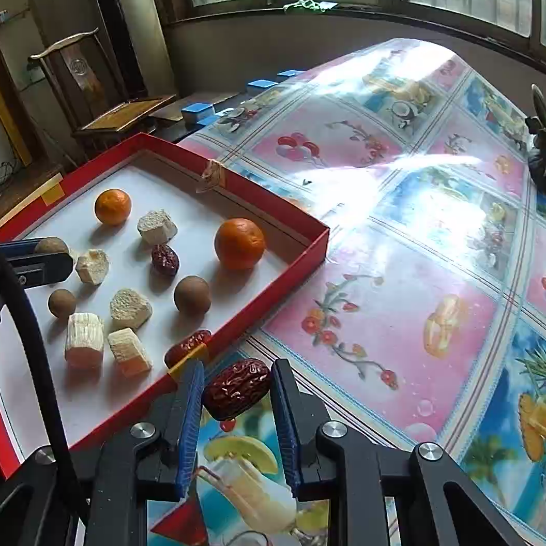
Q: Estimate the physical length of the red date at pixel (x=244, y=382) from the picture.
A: 1in
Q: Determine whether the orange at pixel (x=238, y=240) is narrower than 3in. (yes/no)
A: yes
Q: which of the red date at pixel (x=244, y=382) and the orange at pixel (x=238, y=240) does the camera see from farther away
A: the orange
